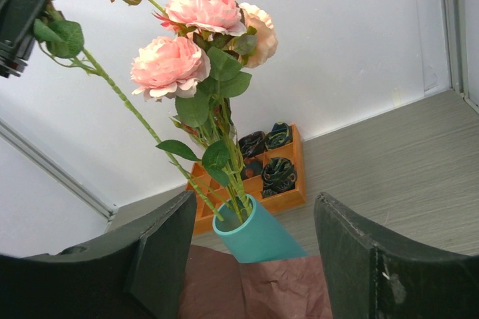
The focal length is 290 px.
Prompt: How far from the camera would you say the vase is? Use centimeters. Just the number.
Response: 38.4

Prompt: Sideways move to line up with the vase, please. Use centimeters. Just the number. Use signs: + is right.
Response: 0.4

